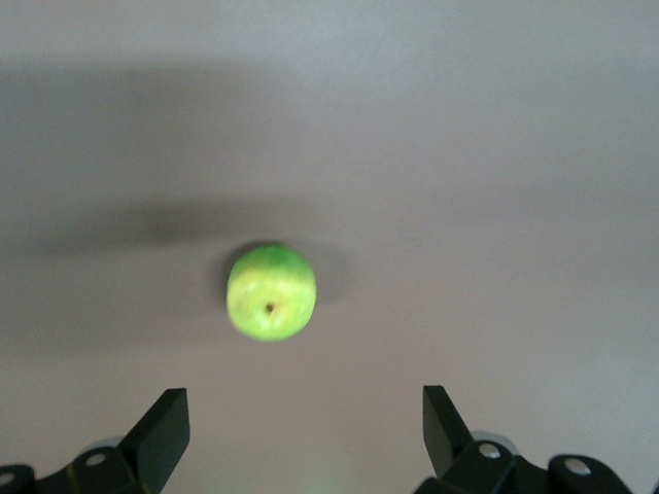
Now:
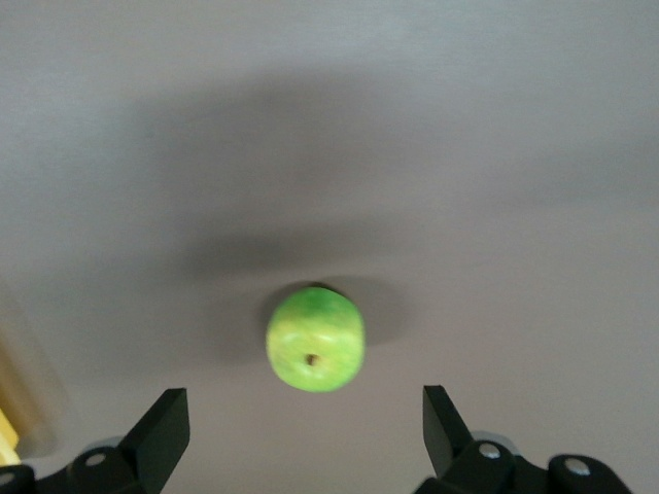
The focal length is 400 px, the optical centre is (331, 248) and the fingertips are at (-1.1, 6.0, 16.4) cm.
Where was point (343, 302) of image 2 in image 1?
[300, 258]
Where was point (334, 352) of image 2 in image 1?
[293, 300]
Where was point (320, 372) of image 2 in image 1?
[278, 319]
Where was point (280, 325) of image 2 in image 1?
[243, 276]
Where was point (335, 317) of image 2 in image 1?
[295, 269]
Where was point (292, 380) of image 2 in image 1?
[249, 328]
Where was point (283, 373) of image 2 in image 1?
[241, 321]
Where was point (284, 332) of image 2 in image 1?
[247, 282]
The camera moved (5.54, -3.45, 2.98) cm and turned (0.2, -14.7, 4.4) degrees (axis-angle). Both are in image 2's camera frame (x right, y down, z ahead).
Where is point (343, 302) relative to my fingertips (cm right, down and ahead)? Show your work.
Match in image 1: (300, 258)
Lens distortion: small
Corrected for the turn = (300, 258) rotated by (-0.2, 14.7, -4.4) degrees = (404, 258)
Shift in x = 404 − 343 = 61 px
Pixels from centre = 404 − 331 = 73 px
Depth = (focal length × move right − pixels from centre × move ahead) / shift = (400 × 5.54 − 73 × 2.98) / 61 = (2216 − 217.54) / 61 = 1998.46 / 61 = 32.8 cm
Right of the camera = (x − centre x) × depth / focal length = (343 − 331) × 32.8 / 400 = 1.0 cm
Down from the camera = (y − centre y) × depth / focal length = (302 − 248) × 32.8 / 400 = 4.4 cm
From the fingertips = (right, down, depth) − fingertips = (1.0, 4.4, 32.8) − (-1.1, 6.0, 16.4) = (2.1, -1.6, 16.4) cm
Between the fingers? no
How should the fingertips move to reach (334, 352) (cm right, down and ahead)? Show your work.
Match in image 1: (293, 300)
Lens distortion: small
Corrected for the turn = (293, 300) rotated by (-0.2, 14.7, -4.4) degrees = (400, 301)
Shift in x = 400 − 334 = 66 px
Pixels from centre = 400 − 331 = 69 px
Depth = (focal length × move right − pixels from centre × move ahead) / shift = (400 × 5.54 − 69 × 2.98) / 66 = (2216 − 205.62) / 66 = 2010.38 / 66 = 30.5 cm
Right of the camera = (x − centre x) × depth / focal length = (334 − 331) × 30.5 / 400 = 0.2 cm
Down from the camera = (y − centre y) × depth / focal length = (352 − 248) × 30.5 / 400 = 7.9 cm
From the fingertips = (right, down, depth) − fingertips = (0.2, 7.9, 30.5) − (-1.1, 6.0, 16.4) = (1.3, 1.9, 14.1) cm
Between the fingers? no
